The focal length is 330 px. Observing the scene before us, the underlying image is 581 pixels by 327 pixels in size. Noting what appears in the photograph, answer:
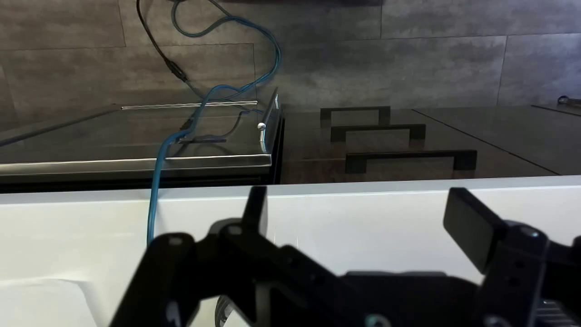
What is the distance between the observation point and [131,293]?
0.086m

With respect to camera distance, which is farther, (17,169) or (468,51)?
(468,51)

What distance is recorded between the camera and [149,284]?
8.9cm

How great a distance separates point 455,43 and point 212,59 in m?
0.882

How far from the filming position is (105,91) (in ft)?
4.179

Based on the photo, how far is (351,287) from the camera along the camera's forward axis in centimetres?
8.2

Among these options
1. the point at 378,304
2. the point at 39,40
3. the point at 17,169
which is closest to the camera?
the point at 378,304

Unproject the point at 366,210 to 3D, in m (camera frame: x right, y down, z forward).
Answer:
(0.101, 0.062, 0.454)

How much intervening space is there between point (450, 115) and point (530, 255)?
1093 millimetres

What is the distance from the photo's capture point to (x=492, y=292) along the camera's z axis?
3.11 inches

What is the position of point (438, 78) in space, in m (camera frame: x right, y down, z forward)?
(0.539, -0.319, 1.236)

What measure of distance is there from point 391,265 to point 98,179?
1.514 feet

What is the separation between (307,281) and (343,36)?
121.8cm

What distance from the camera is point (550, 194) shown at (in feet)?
1.477

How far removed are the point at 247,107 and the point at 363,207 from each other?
624mm

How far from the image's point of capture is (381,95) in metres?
1.251

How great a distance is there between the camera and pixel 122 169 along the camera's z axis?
51.5 cm

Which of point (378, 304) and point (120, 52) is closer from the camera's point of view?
point (378, 304)

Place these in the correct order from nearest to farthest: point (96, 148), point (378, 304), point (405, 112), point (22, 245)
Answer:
point (378, 304)
point (22, 245)
point (96, 148)
point (405, 112)

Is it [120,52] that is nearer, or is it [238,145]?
[238,145]

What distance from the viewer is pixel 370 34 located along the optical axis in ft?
3.890

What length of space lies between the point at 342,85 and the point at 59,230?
3.312 ft

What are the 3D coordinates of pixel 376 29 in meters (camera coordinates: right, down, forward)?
(0.296, -0.478, 1.180)
